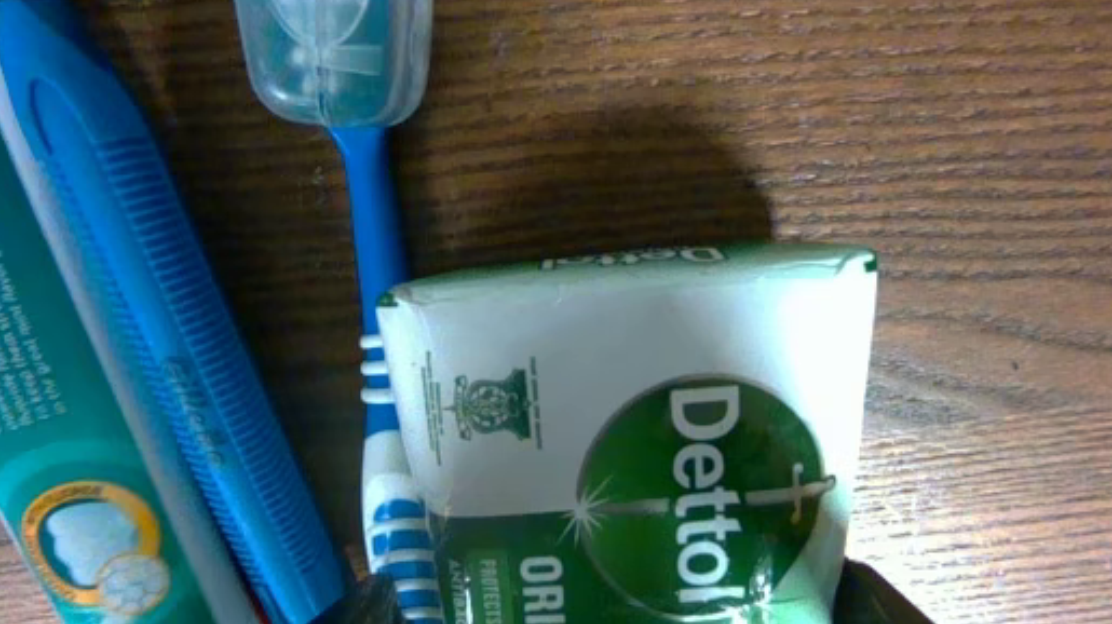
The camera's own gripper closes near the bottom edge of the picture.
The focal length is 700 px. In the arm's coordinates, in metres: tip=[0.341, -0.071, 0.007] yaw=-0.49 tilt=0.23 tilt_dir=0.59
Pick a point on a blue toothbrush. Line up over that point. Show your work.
Blue toothbrush: at (80, 119)
Where the gripper would land: (583, 610)
Offset right in the picture ≈ -0.055 m
Offset up in the picture ≈ 0.063 m
Picture right, in the arm's axes = (cos(yaw), sin(yaw)) = (cos(-0.49), sin(-0.49)) = (0.882, -0.471)
Picture up, in the arm's axes = (-sin(yaw), cos(yaw)) = (0.471, 0.882)
Move = offset right × picture right + offset up × picture up = -0.055 × (0.882, -0.471) + 0.063 × (0.471, 0.882) = (-0.019, 0.081) m
Goal = tip + move = (0.341, -0.071) + (-0.019, 0.081) = (0.322, 0.010) m
Distance to move = √((-0.019)² + 0.081²) = 0.083 m
Lined up before moving (within 0.02 m)? 0.083 ≥ 0.02, so no
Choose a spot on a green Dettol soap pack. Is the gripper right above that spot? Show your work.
Green Dettol soap pack: at (627, 385)
Where the gripper would land: (583, 610)
Offset right in the picture ≈ 0.002 m
Offset up in the picture ≈ 0.036 m
Picture right, in the arm's axes = (cos(yaw), sin(yaw)) = (cos(-0.49), sin(-0.49)) = (0.882, -0.471)
Picture up, in the arm's axes = (-sin(yaw), cos(yaw)) = (0.471, 0.882)
Move = offset right × picture right + offset up × picture up = 0.002 × (0.882, -0.471) + 0.036 × (0.471, 0.882) = (0.019, 0.031) m
Goal = tip + move = (0.341, -0.071) + (0.019, 0.031) = (0.360, -0.040) m
Distance to move = √(0.019² + 0.031²) = 0.036 m
Lined up (within 0.02 m)? 0.036 ≥ 0.02, so no
